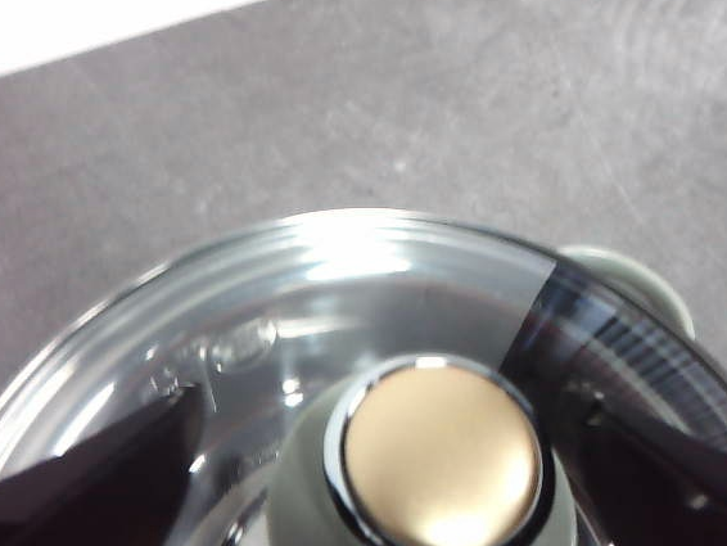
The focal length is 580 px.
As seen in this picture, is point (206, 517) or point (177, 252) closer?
point (206, 517)

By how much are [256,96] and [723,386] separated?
423 millimetres

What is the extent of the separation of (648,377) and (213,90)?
16.68 inches

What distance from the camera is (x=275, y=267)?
0.702ft

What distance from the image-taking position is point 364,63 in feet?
1.79

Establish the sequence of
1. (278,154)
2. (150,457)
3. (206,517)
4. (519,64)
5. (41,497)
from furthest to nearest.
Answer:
(519,64), (278,154), (206,517), (150,457), (41,497)

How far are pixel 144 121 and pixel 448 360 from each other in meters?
0.42

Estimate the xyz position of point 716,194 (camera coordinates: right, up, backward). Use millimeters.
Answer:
(280, 62, -457)

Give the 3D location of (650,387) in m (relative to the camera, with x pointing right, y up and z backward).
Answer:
(0.101, -0.040, -0.201)

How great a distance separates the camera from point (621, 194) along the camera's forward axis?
1.481ft

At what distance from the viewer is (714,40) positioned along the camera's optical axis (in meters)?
0.61

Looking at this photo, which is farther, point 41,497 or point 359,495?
point 359,495

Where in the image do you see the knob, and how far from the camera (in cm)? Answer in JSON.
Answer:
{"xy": [433, 464], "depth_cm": 11.4}

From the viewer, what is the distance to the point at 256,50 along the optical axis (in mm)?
547

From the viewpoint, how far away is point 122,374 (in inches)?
7.35

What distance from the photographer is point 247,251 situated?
213 mm

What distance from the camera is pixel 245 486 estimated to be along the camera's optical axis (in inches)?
8.33

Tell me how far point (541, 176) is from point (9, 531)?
1.449ft
